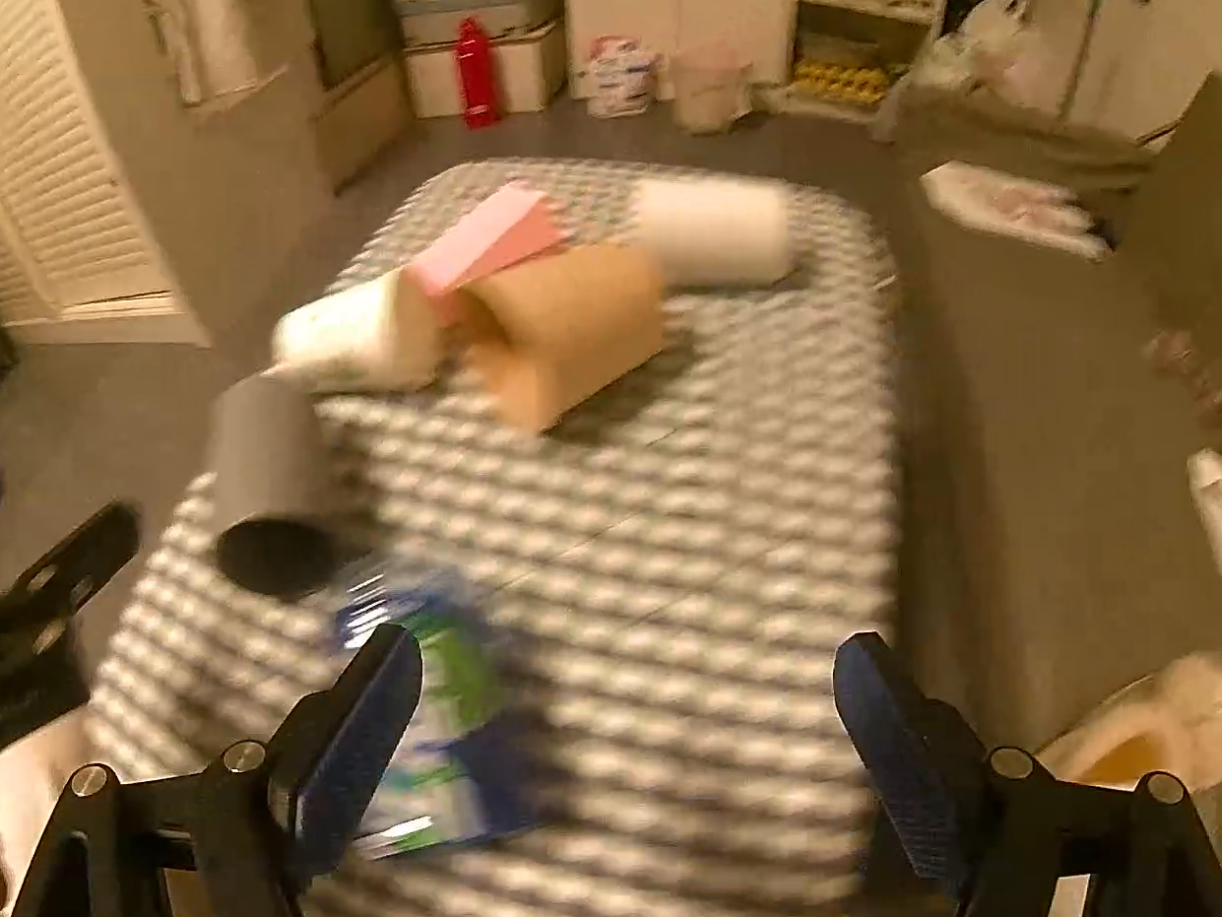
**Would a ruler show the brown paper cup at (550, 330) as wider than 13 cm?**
No

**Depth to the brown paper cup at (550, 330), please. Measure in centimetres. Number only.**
27.2

